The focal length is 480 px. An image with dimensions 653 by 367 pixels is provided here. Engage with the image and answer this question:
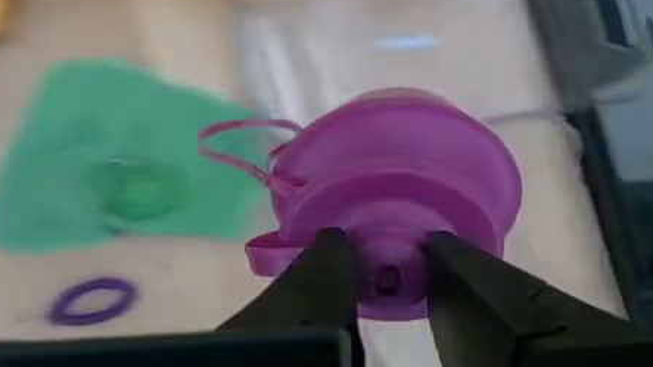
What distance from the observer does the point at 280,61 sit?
40.3cm

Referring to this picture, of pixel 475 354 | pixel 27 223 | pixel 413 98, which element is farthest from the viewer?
pixel 27 223

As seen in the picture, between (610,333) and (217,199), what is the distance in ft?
1.149

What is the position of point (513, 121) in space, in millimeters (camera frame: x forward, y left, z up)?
(433, -165, 55)

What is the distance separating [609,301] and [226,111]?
37.6 cm

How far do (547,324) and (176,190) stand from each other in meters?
0.352

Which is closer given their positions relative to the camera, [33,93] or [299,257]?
[299,257]

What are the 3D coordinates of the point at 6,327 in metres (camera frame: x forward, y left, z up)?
(0.362, 0.230, -0.104)

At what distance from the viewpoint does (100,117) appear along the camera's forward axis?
379 mm

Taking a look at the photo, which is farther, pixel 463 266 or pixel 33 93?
pixel 33 93

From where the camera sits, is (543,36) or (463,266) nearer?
(463,266)

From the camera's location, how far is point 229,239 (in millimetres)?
390

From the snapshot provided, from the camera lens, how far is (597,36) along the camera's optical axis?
0.446 metres

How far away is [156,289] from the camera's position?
0.381 m

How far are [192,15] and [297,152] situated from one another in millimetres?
308

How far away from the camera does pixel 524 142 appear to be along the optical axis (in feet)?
1.423

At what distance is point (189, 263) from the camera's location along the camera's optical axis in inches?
15.20

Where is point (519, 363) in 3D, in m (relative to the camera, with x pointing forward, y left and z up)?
(0.066, -0.026, -0.024)

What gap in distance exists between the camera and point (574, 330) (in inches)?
2.43

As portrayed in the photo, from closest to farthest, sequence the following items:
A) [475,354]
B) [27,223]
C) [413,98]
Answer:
[475,354] < [413,98] < [27,223]

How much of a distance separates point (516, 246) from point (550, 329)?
39.3 centimetres

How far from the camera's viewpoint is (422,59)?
1.383 feet

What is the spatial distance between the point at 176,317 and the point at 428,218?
0.323m
